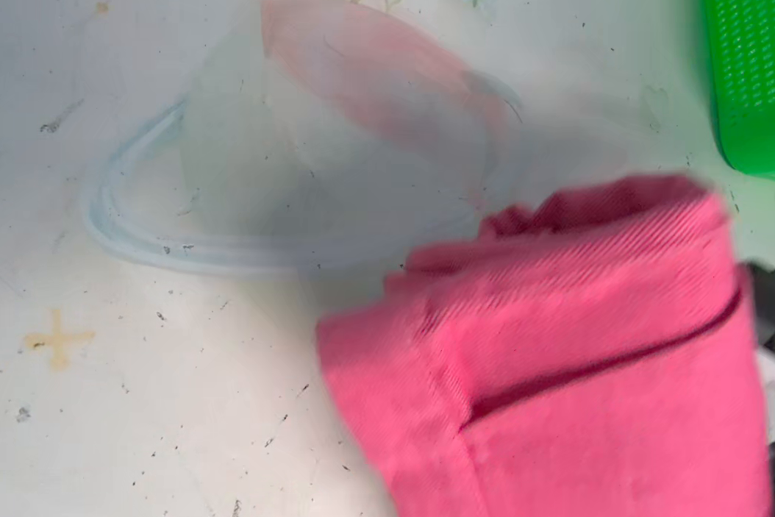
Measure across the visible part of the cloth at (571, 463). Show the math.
Real size ≈ 12.2 cm
Edge pixels: (388, 487), (765, 438)
Apparent size = √((765 − 388)² + (487 − 438)²) = 380 px
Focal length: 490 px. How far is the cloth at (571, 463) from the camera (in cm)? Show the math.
Distance from the camera = focal length × real size / apparent size = 490 × 12.2 / 380 = 15.7 cm
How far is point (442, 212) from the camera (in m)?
0.312
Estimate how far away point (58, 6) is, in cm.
22.2
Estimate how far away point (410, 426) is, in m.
0.159
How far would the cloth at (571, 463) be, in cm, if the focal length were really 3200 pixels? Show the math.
Distance from the camera = focal length × real size / apparent size = 3200 × 12.2 / 380 = 102.7 cm
